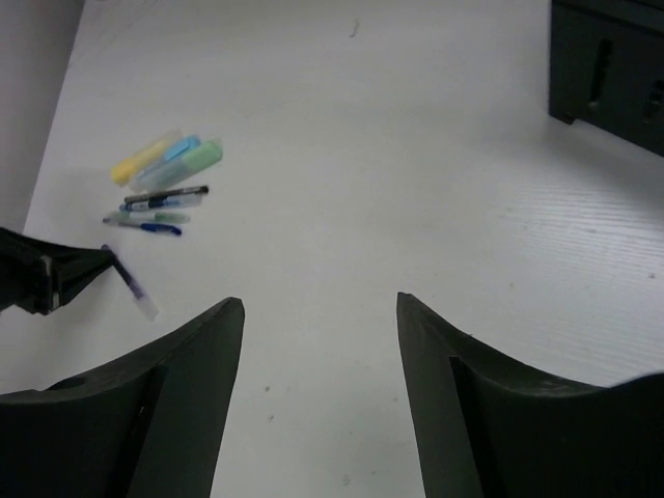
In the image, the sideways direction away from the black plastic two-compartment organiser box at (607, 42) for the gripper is left.
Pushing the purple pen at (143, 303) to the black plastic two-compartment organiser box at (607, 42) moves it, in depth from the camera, closer
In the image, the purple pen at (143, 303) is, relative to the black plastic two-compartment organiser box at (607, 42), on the left.
